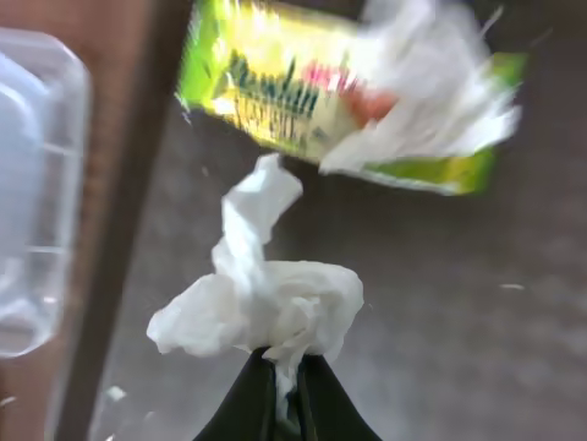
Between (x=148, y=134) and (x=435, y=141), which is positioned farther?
(x=148, y=134)

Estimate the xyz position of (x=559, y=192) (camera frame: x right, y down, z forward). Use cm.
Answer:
(11.6, -1.2, 17.6)

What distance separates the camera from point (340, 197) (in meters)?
0.18

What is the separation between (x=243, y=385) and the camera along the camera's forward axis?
0.07 metres

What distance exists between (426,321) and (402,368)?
0.02m

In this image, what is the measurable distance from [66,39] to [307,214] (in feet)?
0.46

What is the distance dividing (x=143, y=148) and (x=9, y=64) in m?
0.08

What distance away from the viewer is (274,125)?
0.492 ft

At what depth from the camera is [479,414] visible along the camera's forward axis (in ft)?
0.57

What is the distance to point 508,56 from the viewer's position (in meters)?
0.18

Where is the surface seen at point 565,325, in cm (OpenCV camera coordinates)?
(11.8, 4.5, 17.4)

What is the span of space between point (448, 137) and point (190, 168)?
0.11 m

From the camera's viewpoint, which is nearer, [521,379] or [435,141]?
[435,141]

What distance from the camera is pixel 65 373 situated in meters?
0.17

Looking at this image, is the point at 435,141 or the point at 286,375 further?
the point at 435,141

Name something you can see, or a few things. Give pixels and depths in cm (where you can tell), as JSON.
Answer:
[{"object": "crumpled white tissue", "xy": [253, 294]}, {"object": "yellow-green wrapper", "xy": [303, 91], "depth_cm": 14.6}]

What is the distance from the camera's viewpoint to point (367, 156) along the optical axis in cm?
14.4

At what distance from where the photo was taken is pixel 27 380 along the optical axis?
0.575 ft
